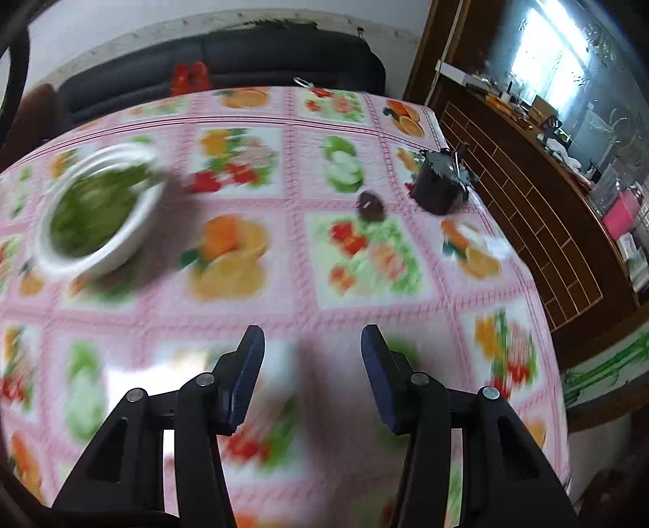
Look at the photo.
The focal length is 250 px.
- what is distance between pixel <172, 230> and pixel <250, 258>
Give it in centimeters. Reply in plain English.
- The distance from pixel <172, 230> to pixel <250, 258> is 8.3 cm.
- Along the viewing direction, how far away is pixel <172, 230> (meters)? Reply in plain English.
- Relative to the camera, pixel <172, 230> sits at a depth of 0.203 m.
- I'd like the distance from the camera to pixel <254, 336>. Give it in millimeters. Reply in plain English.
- From the viewpoint of this photo, pixel <254, 336> is 108 mm away.
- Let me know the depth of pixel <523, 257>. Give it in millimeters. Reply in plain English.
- Pixel <523, 257> appears at a camera distance of 592 mm.
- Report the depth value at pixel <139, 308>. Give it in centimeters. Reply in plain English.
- Pixel <139, 308> is at a depth of 16.1 cm.
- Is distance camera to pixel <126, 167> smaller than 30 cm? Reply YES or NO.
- YES
